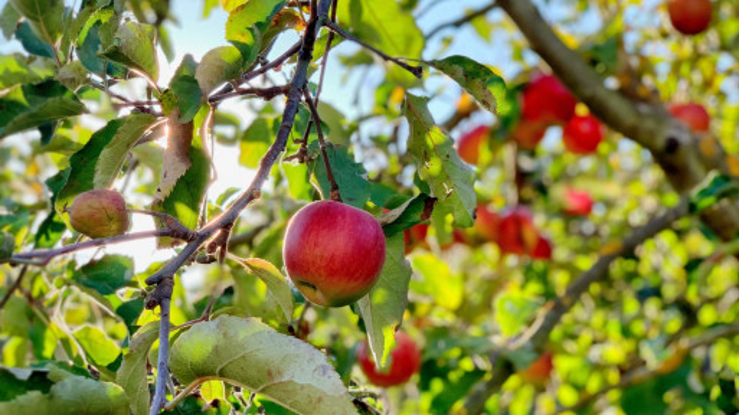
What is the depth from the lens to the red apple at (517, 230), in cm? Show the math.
Edge pixels: (517, 206), (517, 254)
Real size parallel to the image plane ≈ 17.8 cm
Size in pixels = 254 - 206 = 48 px
Focal length ≈ 730 px
Depth = focal length × real size / size in pixels = 730 × 17.8 / 48 = 270.7 cm
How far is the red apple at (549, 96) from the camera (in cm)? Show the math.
Edge pixels: (521, 101), (577, 101)
Real size parallel to the image plane ≈ 18.8 cm
Size in pixels = 577 - 521 = 56 px
Depth = focal length × real size / size in pixels = 730 × 18.8 / 56 = 245.1 cm
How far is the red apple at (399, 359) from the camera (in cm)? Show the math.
Edge pixels: (362, 370), (420, 350)
Real size parallel to the image plane ≈ 16.8 cm
Size in pixels = √((420 - 362)² + (370 - 350)²) = 61 px
Depth = focal length × real size / size in pixels = 730 × 16.8 / 61 = 201.0 cm
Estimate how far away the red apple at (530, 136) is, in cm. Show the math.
Edge pixels: (512, 133), (545, 133)
Real size parallel to the image plane ≈ 12.0 cm
Size in pixels = 545 - 512 = 33 px
Depth = focal length × real size / size in pixels = 730 × 12.0 / 33 = 265.5 cm
